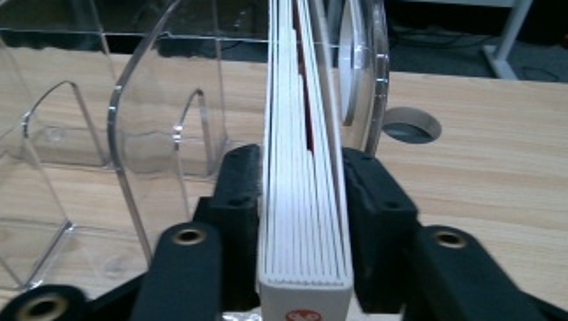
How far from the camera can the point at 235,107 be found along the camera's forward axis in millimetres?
331

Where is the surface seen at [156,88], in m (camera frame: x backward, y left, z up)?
(-0.150, 0.051, 0.029)

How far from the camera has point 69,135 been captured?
29.5cm

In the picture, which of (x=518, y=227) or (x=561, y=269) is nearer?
(x=561, y=269)

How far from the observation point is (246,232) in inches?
3.01

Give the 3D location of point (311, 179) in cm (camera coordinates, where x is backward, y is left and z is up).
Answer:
(-9.0, -0.6, -0.5)

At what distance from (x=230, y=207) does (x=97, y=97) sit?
0.685 ft

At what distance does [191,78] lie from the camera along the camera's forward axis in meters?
0.20

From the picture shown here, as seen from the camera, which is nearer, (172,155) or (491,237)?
(172,155)

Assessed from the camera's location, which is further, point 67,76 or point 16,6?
point 67,76

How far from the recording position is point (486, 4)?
156.7 centimetres

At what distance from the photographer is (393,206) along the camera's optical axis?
0.08 metres

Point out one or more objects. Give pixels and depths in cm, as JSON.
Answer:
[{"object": "white book", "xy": [304, 220], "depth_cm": 8.2}]

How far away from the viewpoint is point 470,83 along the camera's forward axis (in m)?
0.36

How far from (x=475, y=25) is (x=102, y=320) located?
6.956 feet

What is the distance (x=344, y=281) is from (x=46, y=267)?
0.663 ft

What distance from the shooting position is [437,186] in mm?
265

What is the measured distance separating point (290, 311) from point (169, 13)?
13.0cm
